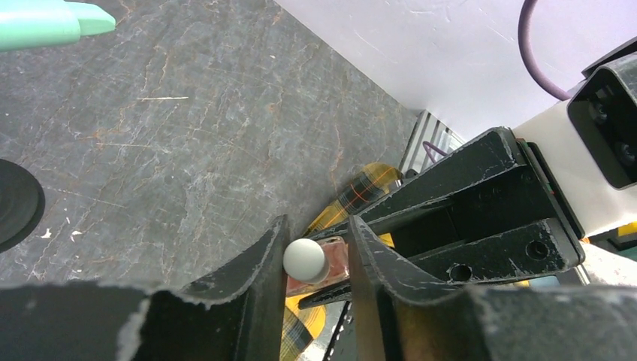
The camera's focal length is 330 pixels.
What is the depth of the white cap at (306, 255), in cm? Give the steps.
Actual span ≈ 1.6 cm
Endpoints: (306, 238), (306, 283)
Span in pixels = 283 - 238 = 45 px
Depth = focal length * actual span / span in pixels = 330 * 1.6 / 45 = 11.7 cm
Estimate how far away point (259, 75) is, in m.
0.585
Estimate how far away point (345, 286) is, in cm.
16.0
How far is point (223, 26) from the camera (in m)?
0.596
